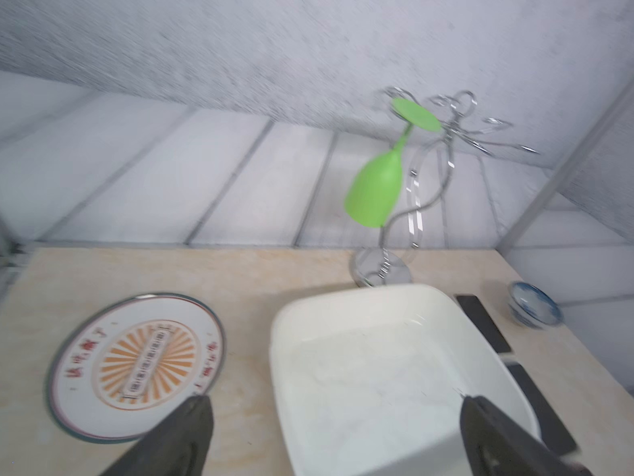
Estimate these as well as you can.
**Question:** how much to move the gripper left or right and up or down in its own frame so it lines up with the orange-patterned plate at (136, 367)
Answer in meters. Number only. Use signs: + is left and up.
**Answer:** 0.238, -0.193

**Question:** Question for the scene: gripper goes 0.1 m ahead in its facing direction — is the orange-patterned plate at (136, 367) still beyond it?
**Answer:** Yes.

